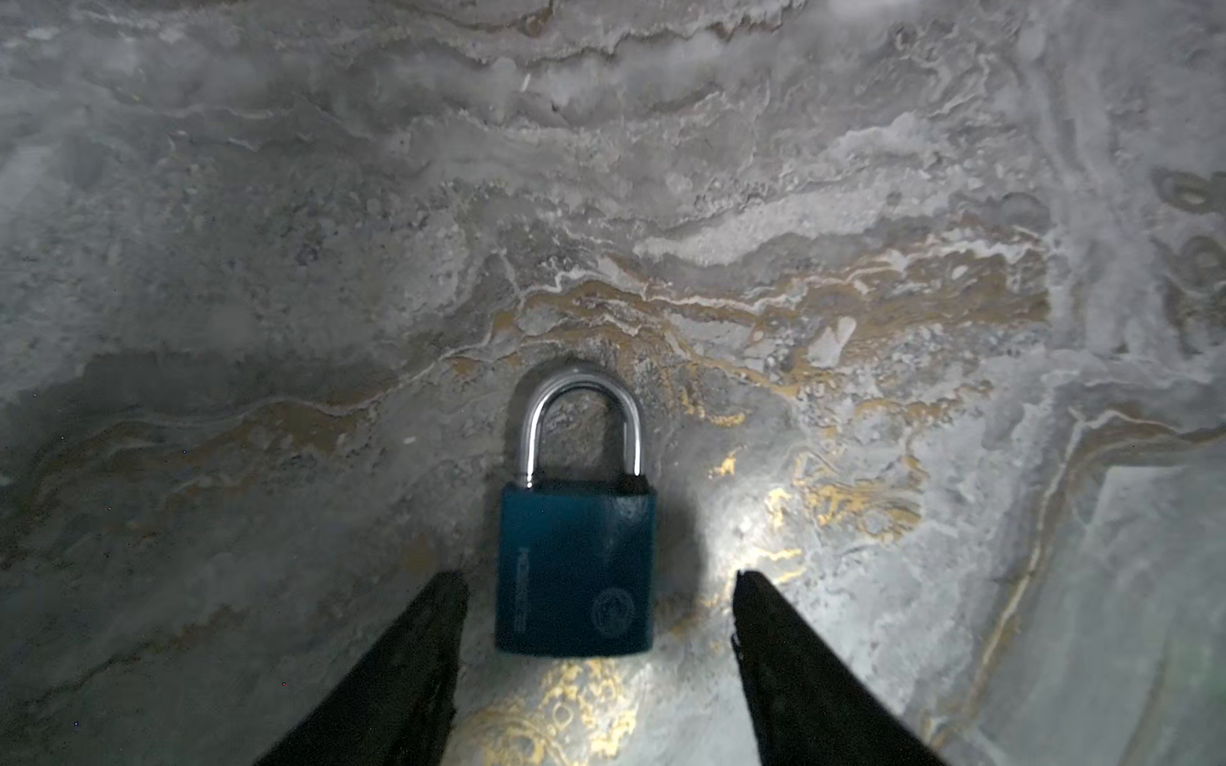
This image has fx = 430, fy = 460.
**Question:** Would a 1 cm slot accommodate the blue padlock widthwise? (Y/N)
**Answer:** N

